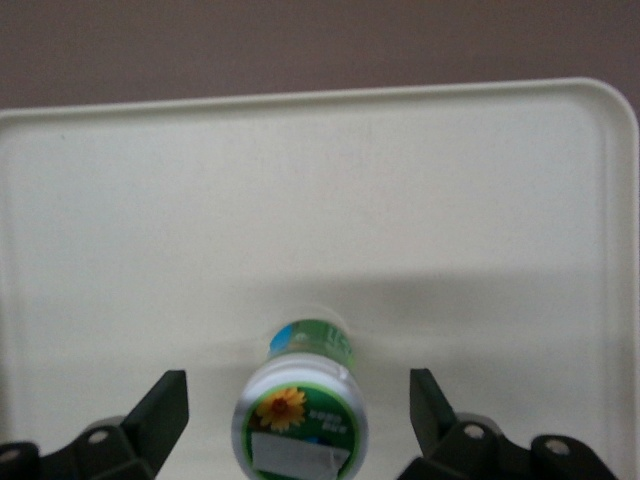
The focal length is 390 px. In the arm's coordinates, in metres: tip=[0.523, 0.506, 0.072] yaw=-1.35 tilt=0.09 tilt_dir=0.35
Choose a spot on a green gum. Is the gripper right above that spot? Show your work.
Green gum: pixel (300, 405)
Where the gripper would land: (300, 372)
Gap right in the image ~ 0.000 m
Gap up in the image ~ -0.010 m
Image right, in the arm's axes = (cos(yaw), sin(yaw)) = (cos(-1.35), sin(-1.35)) = (0.219, -0.976)
Image up, in the arm's axes = (-sin(yaw), cos(yaw)) = (0.976, 0.219)
Move = gap right * image right + gap up * image up = 0.000 * (0.219, -0.976) + (-0.010) * (0.976, 0.219) = (-0.010, -0.002) m
New position = tip + move = (0.523, 0.506) + (-0.010, -0.002) = (0.513, 0.504) m
Length of the move = sqrt((-0.010)**2 + (-0.002)**2) = 0.010 m
Lined up (within 0.02 m)? 0.010 < 0.02, so yes
